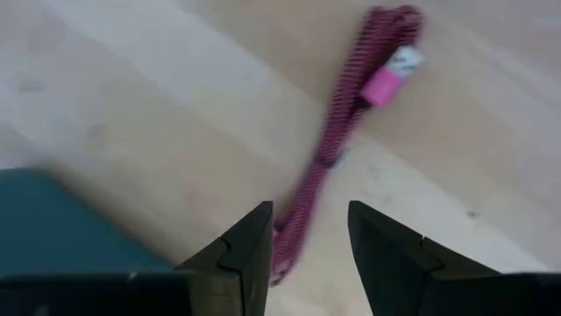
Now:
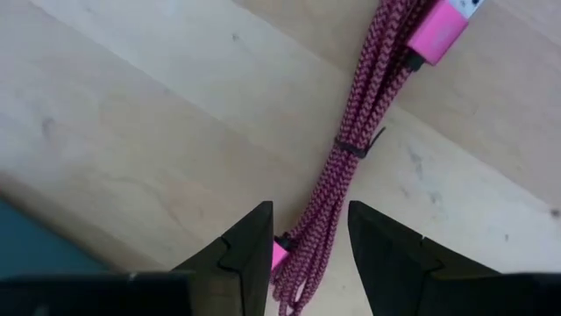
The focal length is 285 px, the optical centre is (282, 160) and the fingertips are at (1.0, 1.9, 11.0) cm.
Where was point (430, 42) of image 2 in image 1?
[377, 93]
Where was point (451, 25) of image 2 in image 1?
[393, 83]
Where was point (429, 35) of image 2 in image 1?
[375, 89]
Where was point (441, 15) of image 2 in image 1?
[384, 76]
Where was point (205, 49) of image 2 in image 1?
[222, 82]
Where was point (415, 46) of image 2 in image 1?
[365, 95]
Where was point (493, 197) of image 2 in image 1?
[428, 201]
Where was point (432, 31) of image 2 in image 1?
[378, 86]
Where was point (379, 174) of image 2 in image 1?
[347, 179]
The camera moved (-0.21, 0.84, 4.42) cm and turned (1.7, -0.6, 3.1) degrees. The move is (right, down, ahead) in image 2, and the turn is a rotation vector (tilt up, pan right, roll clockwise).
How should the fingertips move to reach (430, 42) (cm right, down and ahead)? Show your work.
Match in image 1: (377, 93)
Lens distortion: small
Corrected for the turn = (377, 93) rotated by (-1.7, 0.6, -3.1) degrees = (376, 97)
Disparity in y = 97 − 42 = 55 px
Pixels from centre = 97 − 160 = -63 px
Depth = (focal length × move down − pixels from centre × move ahead) / disparity = (285 × 0.84 − (-63) × 4.42) / 55 = (239.4 − (-278.46)) / 55 = 517.86 / 55 = 9.4 cm
Right of the camera = (x − centre x) × depth / focal length = (430 − 282) × 9.4 / 285 = 4.9 cm
Down from the camera = (y − centre y) × depth / focal length = (42 − 160) × 9.4 / 285 = -3.9 cm
From the fingertips = (right, down, depth) − fingertips = (4.9, -3.9, 9.4) − (1.0, 1.9, 11.0) = (3.9, -5.8, -1.6) cm
Between the fingers? no
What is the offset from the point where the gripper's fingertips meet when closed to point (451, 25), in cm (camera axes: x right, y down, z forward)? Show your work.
Match in image 1: (393, 83)
Lens distortion: small
Corrected for the turn = (393, 83) rotated by (-1.7, 0.6, -3.1) degrees = (391, 86)
Disparity in y = 86 − 25 = 61 px
Pixels from centre = 86 − 160 = -74 px
Depth = (focal length × move down − pixels from centre × move ahead) / disparity = (285 × 0.84 − (-74) × 4.42) / 61 = (239.4 − (-327.08)) / 61 = 566.48 / 61 = 9.3 cm
Right of the camera = (x − centre x) × depth / focal length = (451 − 282) × 9.3 / 285 = 5.5 cm
Down from the camera = (y − centre y) × depth / focal length = (25 − 160) × 9.3 / 285 = -4.4 cm
From the fingertips = (right, down, depth) − fingertips = (5.5, -4.4, 9.3) − (1.0, 1.9, 11.0) = (4.5, -6.3, -1.7) cm
Between the fingers? no
